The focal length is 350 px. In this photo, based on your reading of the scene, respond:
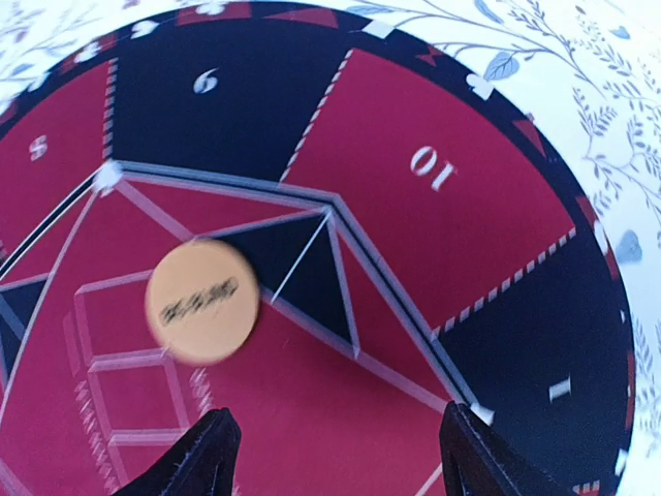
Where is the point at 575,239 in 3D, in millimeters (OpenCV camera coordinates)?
(116, -3, 141)

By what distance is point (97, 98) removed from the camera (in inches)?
6.00

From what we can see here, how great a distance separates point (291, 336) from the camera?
136mm

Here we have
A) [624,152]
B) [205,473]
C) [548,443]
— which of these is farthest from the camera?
[624,152]

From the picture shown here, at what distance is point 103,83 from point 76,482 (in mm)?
220

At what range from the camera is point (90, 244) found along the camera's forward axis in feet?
0.46

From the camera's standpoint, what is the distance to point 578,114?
0.15 metres

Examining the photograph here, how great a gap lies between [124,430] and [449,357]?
0.15 metres

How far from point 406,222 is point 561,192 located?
8.1 centimetres

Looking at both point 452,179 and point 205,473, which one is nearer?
point 205,473

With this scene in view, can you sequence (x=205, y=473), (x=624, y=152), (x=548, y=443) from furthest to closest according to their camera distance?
(x=624, y=152) → (x=548, y=443) → (x=205, y=473)

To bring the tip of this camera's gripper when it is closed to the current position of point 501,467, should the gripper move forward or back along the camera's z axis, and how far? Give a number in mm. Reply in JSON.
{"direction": "back", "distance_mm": 36}

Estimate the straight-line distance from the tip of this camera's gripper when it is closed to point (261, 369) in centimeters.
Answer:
5.1

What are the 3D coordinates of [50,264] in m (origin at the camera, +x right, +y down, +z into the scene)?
(-0.145, 0.009, 0.140)

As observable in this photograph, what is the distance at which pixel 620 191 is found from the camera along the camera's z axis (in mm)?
145

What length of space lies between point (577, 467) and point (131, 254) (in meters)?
0.24

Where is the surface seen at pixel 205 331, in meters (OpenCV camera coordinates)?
(-0.051, 0.034, 0.133)

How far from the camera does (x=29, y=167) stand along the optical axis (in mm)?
148

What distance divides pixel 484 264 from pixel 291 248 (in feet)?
0.27

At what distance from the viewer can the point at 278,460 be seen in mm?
129

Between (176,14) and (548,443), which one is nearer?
(548,443)

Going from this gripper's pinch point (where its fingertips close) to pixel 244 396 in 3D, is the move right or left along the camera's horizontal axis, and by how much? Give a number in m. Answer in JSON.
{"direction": "left", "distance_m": 0.038}

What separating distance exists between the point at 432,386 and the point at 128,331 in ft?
0.44

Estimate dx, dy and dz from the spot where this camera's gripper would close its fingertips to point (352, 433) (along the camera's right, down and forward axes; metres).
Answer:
(0.007, 0.025, 0.037)

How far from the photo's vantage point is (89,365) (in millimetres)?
134

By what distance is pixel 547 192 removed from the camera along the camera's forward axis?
0.14 m
